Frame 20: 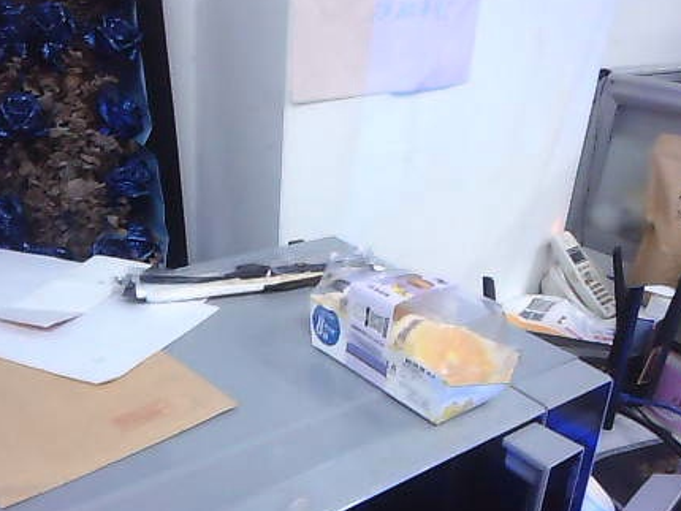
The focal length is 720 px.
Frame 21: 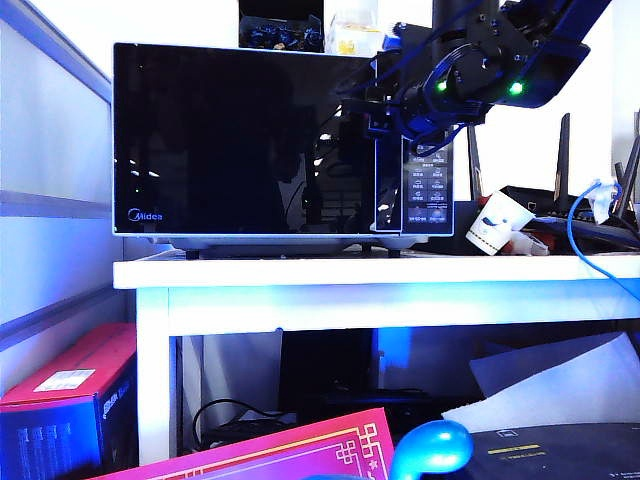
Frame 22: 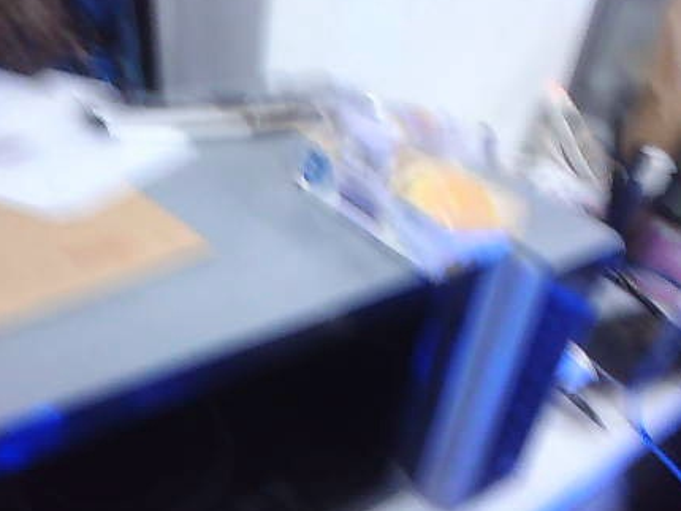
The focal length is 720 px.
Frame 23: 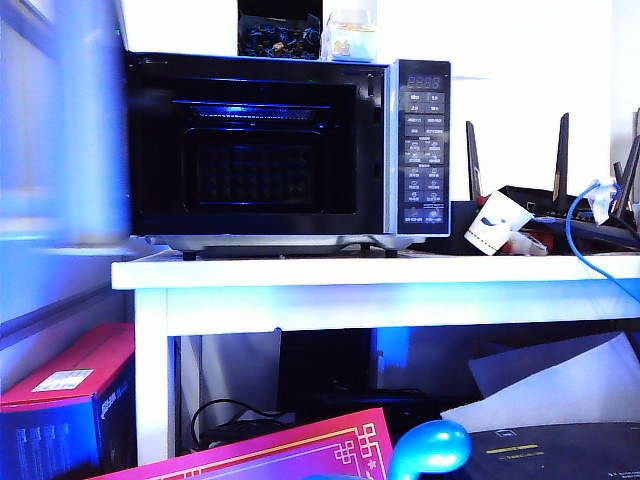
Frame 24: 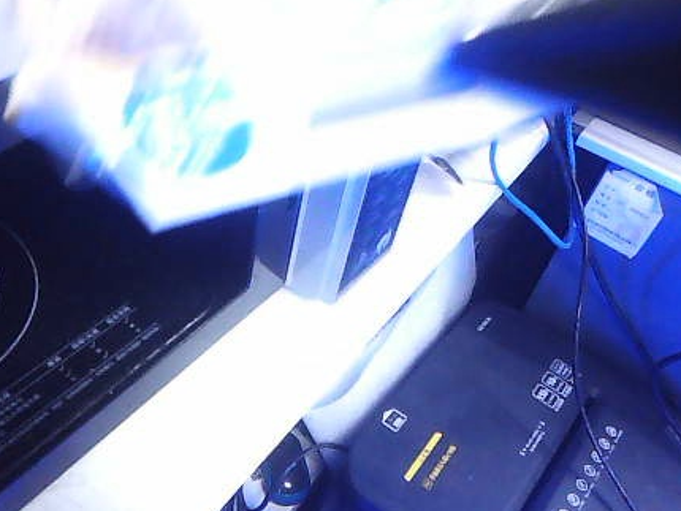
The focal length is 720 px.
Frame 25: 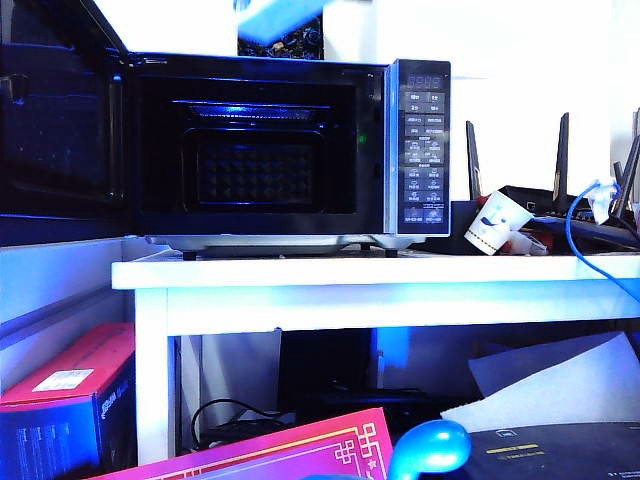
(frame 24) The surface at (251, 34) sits 13.9 cm from the camera.
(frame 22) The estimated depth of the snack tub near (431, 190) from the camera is 40.3 cm.
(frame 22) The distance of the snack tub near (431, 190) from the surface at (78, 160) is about 22.3 cm.
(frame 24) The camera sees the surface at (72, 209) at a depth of 46.0 cm.
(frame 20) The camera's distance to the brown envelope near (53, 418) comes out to 40.7 cm.
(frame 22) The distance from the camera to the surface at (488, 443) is 52.3 cm.
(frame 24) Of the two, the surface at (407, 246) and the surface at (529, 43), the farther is the surface at (407, 246).
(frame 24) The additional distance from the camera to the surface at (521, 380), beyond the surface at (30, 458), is 46.6 cm.
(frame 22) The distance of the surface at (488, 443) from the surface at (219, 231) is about 25.8 cm.
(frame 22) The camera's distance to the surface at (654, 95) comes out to 110.9 cm.
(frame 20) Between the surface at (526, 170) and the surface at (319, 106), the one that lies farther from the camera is the surface at (526, 170).
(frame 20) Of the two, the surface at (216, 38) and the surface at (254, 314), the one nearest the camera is the surface at (254, 314).
